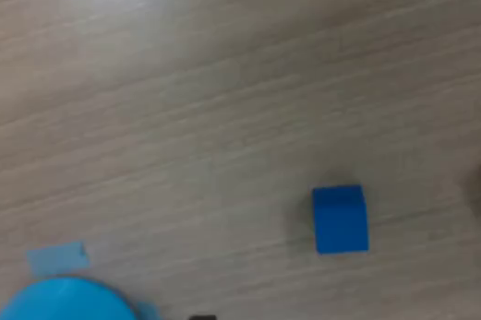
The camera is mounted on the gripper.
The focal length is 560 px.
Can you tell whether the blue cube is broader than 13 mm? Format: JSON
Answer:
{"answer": true}
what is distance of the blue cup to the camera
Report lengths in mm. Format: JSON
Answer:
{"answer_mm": 273}
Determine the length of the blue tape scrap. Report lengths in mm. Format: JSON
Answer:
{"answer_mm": 33}
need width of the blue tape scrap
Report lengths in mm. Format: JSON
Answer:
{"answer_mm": 17}
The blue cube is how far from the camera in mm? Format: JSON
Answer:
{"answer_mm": 272}
